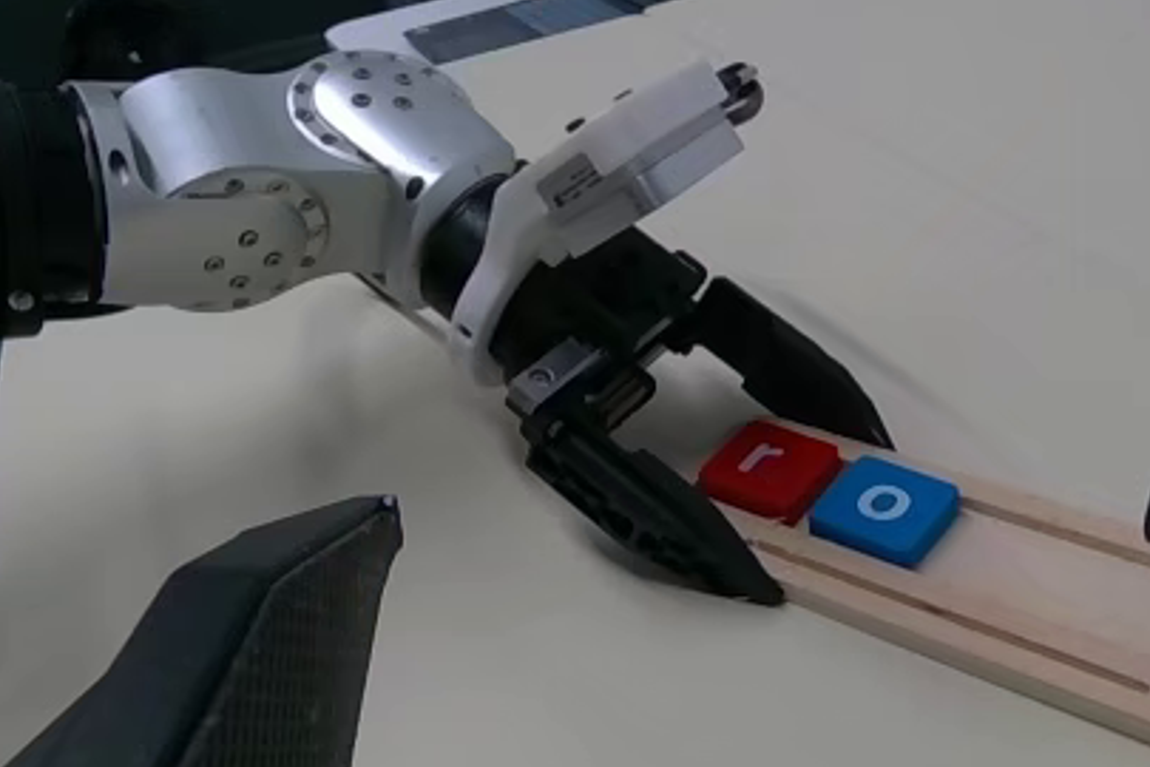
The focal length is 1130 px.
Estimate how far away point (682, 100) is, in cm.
26.8
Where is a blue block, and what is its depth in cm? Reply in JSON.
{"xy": [890, 512], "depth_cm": 29.4}
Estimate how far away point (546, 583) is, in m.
0.300
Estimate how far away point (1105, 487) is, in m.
0.306
